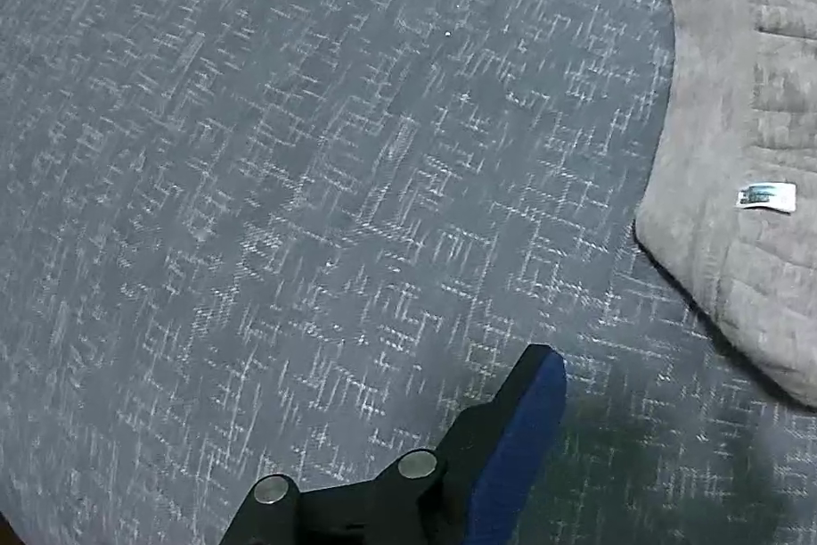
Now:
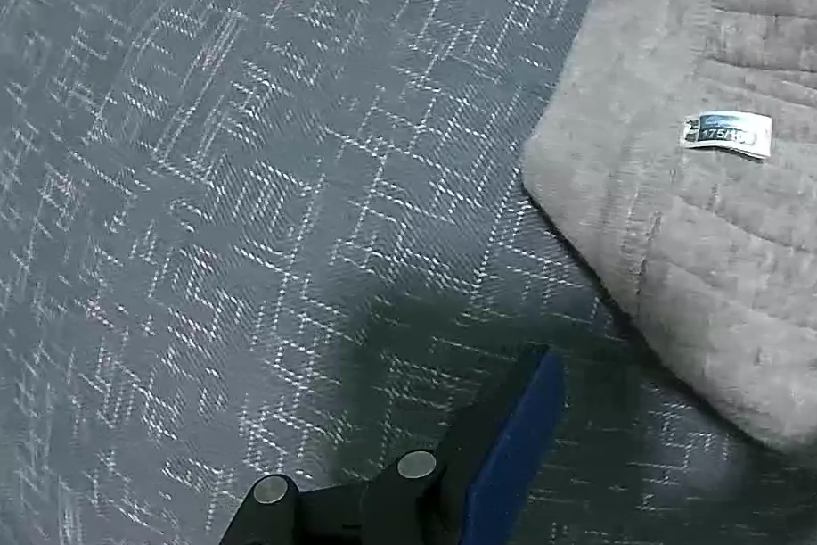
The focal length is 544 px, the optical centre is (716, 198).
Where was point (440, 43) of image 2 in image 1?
[567, 142]
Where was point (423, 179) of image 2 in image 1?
[567, 235]
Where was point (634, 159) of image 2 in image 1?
[708, 216]
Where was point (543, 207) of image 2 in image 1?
[650, 250]
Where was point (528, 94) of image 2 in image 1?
[631, 176]
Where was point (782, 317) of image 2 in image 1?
[807, 314]
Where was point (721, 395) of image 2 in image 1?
[767, 360]
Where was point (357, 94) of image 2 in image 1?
[514, 179]
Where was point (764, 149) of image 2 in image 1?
[791, 205]
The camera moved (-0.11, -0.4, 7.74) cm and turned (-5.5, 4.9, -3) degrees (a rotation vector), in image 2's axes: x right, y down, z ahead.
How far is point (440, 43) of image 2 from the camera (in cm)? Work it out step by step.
Match in image 1: (567, 142)
Lens distortion: too large to triangulate
Depth by eye ≈ 13.5 cm
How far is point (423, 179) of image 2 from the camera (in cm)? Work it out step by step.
Match in image 1: (567, 235)
Lens distortion: too large to triangulate
Depth by eye ≈ 12.4 cm
